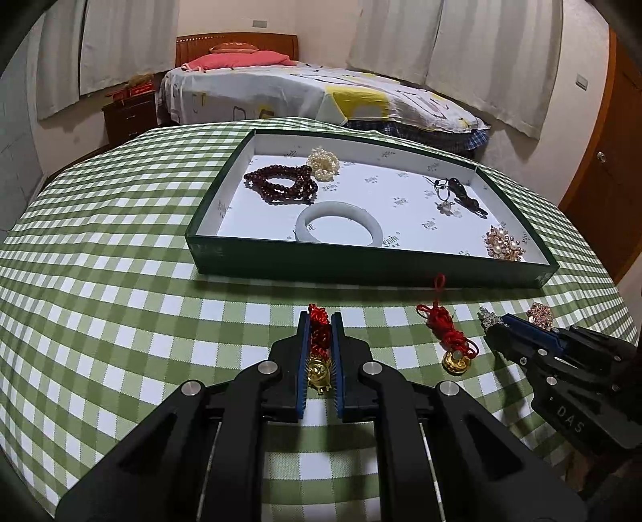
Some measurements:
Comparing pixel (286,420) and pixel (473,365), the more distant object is pixel (473,365).
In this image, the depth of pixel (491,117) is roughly 117 centimeters.
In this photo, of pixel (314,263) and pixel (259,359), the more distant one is pixel (314,263).
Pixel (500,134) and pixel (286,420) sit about 189 centimeters from each other.
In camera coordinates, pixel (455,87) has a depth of 120 centimeters.
